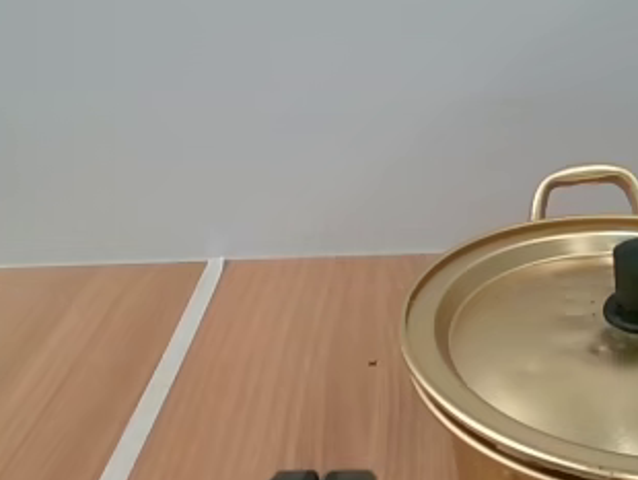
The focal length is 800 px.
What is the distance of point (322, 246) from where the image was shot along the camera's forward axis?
0.505 m

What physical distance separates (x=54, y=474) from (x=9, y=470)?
22 mm

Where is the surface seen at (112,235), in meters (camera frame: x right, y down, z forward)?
(-0.128, -0.001, 0.522)

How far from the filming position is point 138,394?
39.5cm

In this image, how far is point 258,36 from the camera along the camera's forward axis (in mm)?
452

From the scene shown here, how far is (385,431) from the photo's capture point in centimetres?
34.6

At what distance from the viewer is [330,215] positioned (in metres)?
0.496

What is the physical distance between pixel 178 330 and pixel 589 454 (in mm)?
277

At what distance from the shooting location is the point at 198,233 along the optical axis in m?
0.513

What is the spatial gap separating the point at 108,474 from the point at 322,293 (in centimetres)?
16.8

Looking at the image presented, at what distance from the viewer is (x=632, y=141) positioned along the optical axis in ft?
1.468

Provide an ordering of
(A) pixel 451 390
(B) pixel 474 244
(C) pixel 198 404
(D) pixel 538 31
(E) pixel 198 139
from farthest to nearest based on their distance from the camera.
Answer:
(E) pixel 198 139 > (D) pixel 538 31 > (C) pixel 198 404 > (B) pixel 474 244 > (A) pixel 451 390

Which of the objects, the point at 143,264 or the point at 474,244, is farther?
the point at 143,264

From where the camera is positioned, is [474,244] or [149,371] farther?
[149,371]

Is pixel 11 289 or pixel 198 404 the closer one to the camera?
pixel 198 404

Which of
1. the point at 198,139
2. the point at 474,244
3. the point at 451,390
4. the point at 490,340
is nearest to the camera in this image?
the point at 451,390

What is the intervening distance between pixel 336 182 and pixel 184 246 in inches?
4.23

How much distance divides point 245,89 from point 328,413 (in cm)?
19.7

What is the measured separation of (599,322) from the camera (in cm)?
26.7

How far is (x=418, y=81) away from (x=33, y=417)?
10.35 inches

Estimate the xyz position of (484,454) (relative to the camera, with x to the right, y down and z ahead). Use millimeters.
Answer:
(50, 65, 234)

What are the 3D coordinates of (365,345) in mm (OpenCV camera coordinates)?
(24, 55, 412)

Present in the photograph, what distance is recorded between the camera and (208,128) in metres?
0.480
